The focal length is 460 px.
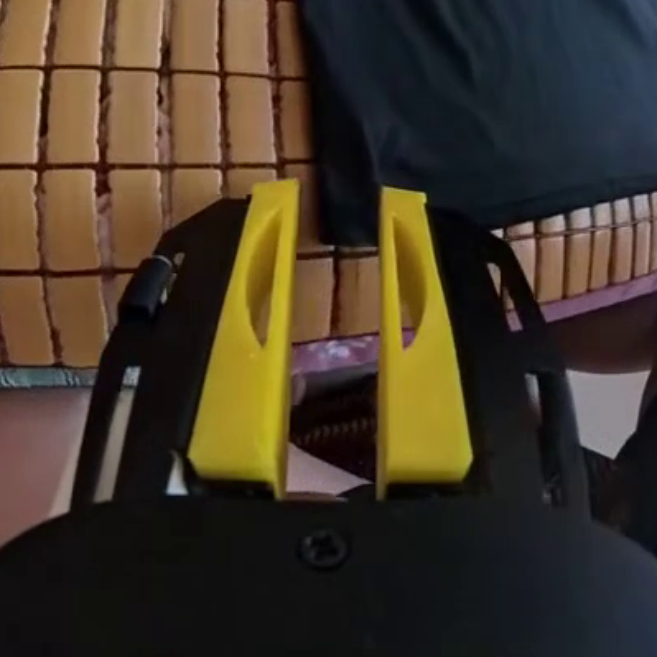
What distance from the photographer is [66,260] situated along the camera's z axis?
0.163 metres

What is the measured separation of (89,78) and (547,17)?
0.265 m

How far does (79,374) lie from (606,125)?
335 millimetres

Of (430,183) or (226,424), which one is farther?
(430,183)

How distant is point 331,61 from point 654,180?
0.261 meters

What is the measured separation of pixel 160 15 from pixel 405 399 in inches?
7.07

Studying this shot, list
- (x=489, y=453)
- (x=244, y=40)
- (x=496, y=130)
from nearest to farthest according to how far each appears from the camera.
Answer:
(x=489, y=453), (x=244, y=40), (x=496, y=130)

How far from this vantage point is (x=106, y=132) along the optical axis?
0.520ft

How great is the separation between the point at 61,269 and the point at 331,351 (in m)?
0.122

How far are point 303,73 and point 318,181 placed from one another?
51 millimetres

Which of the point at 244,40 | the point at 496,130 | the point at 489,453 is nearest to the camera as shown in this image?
the point at 489,453

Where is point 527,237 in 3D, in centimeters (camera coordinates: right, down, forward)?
(11.2, -4.6, 24.2)

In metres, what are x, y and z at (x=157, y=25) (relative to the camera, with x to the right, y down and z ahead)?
(-0.074, -0.120, 0.155)

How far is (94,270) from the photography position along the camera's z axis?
168mm

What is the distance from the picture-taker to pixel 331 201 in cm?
19.4

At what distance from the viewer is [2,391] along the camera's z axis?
0.204 m

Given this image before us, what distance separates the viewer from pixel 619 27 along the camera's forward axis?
24.6 cm

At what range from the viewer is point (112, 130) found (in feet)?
0.521

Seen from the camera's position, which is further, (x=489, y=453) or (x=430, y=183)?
(x=430, y=183)

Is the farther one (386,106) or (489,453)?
(386,106)

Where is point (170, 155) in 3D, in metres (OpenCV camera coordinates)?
(-0.064, -0.066, 0.169)

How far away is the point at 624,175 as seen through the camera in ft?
0.862

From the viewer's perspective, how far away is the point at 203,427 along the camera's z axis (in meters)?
0.073
